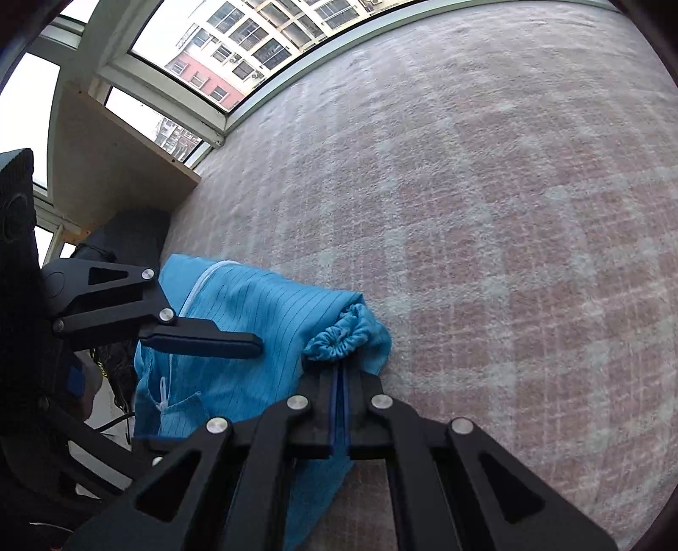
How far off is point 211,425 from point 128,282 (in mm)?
109

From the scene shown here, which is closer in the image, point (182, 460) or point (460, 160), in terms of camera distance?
point (182, 460)

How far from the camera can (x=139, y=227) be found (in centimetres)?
41.5

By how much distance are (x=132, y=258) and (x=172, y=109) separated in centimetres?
27.9

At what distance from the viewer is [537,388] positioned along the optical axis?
0.08 m

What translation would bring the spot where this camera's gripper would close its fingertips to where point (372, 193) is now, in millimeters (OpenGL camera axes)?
(22, 97, -40)

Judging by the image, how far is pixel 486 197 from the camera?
0.12m

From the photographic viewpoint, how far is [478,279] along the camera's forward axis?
114mm

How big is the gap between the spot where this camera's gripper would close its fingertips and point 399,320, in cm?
3.5

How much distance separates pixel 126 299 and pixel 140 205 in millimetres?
490

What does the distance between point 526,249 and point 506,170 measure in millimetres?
51

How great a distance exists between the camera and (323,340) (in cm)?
10.1

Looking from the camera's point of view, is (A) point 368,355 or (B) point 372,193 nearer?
(A) point 368,355

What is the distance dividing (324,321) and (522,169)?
138 mm

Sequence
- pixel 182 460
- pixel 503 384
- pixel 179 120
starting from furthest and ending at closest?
pixel 179 120, pixel 503 384, pixel 182 460

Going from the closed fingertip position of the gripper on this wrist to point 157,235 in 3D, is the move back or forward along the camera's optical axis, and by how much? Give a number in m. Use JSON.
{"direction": "forward", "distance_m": 0.303}

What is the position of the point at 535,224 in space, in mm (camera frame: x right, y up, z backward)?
(100, 29, -102)

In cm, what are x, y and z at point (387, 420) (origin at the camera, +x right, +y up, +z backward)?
(1.5, -4.2, -7.0)

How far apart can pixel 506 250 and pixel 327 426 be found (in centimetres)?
11.2

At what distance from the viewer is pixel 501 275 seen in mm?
108

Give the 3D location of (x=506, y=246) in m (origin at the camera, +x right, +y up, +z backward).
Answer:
(0.084, 0.018, -0.110)

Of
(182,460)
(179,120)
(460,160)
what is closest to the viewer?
(182,460)

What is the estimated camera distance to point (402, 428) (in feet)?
0.21

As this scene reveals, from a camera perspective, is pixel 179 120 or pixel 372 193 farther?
pixel 179 120

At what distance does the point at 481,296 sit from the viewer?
0.363 ft

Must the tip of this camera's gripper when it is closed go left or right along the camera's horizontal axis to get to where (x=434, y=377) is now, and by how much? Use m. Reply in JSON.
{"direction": "right", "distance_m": 0.044}

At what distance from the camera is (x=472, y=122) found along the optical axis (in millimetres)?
139
